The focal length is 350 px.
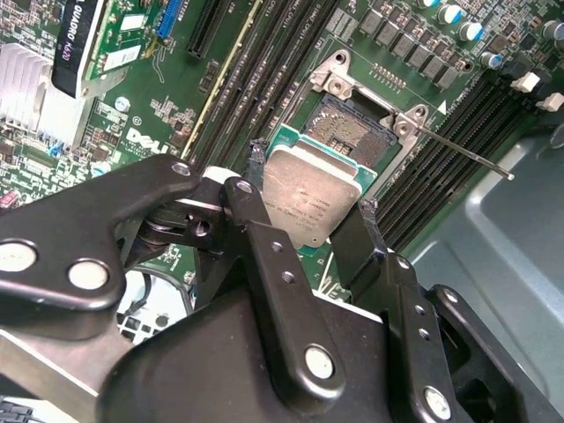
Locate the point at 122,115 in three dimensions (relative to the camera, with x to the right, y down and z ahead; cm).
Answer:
(-9.1, -5.4, 19.9)

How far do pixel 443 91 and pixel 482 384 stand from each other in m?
0.154

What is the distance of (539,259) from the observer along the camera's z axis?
16.8 centimetres

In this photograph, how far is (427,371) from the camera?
0.250 feet

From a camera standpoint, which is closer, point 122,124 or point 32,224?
point 32,224

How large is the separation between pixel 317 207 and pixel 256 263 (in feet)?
0.214

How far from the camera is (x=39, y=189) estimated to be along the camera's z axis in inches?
8.78

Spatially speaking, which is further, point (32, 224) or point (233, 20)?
point (233, 20)

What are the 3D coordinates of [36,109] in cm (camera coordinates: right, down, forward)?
(-13.2, -5.4, 18.7)

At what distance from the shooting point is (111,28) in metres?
0.119

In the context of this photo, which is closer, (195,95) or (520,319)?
(520,319)

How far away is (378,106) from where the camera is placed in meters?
0.196

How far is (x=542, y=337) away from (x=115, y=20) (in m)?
0.212

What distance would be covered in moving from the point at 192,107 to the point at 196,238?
112mm

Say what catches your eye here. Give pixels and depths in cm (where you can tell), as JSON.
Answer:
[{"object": "thin locking lever", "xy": [458, 151]}, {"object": "cpu", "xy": [310, 198], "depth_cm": 14.0}]

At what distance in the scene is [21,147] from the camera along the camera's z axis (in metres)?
0.209

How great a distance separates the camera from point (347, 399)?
6.8 centimetres

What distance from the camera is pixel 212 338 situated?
0.066 m
